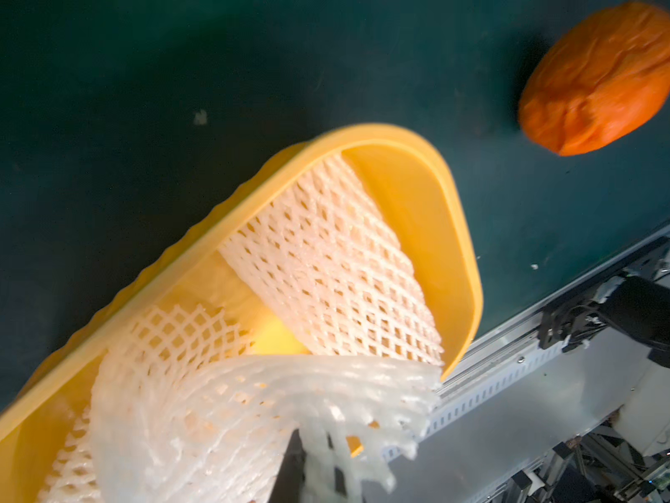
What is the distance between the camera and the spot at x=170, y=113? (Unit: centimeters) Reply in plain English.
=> Estimated at 12.3 centimeters.
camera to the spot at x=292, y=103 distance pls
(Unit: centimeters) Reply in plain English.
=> Estimated at 14.2 centimeters.
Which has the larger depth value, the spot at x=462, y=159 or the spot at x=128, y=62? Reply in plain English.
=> The spot at x=462, y=159, by depth.
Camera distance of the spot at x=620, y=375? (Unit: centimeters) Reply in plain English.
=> Maybe 62.2 centimeters.
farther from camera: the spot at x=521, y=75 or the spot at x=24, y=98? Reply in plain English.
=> The spot at x=521, y=75, by depth.
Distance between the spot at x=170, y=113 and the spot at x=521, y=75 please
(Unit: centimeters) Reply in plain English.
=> I'd say 21.0 centimeters.
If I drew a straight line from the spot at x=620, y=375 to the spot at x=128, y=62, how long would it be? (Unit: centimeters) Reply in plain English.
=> I'd say 90.7 centimeters.
